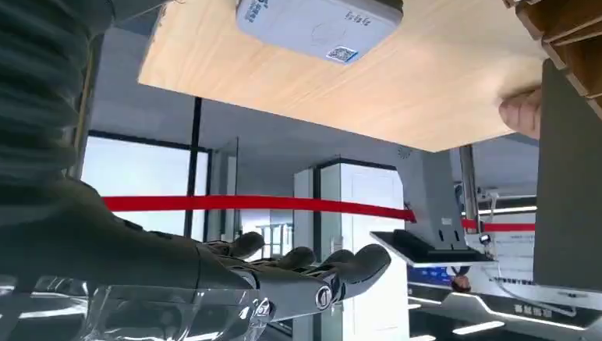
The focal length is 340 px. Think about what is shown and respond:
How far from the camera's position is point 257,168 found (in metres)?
4.182

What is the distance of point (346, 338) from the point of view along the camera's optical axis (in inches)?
131.96

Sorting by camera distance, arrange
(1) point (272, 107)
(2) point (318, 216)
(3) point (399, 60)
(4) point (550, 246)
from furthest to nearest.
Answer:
(2) point (318, 216) → (1) point (272, 107) → (3) point (399, 60) → (4) point (550, 246)

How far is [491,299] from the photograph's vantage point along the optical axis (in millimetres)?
6390

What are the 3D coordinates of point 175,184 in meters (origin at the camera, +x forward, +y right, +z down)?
(3.198, -1.181, 0.134)

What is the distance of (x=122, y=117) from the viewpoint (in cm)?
257.6

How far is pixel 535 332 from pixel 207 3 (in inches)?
296.71

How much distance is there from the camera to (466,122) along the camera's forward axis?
57.9 centimetres

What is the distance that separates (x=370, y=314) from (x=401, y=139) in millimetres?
3315

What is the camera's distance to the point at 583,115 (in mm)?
289

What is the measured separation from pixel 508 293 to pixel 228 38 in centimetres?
734.0

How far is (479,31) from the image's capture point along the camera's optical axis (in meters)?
0.331

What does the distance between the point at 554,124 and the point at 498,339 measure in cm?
696.2

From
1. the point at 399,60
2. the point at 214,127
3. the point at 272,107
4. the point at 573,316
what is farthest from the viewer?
the point at 573,316

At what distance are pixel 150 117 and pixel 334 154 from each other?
1.878 meters

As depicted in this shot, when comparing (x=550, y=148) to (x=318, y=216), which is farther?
(x=318, y=216)

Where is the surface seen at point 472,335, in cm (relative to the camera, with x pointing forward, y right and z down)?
(582.3, 301.8, 290.7)

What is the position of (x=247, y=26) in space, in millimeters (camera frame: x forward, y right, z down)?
(291, -46, -123)

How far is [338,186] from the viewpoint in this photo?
3.715 meters

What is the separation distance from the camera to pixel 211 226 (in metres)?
3.375

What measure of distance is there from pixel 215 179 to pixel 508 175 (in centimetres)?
400.0

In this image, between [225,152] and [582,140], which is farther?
[225,152]

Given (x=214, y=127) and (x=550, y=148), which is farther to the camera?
(x=214, y=127)
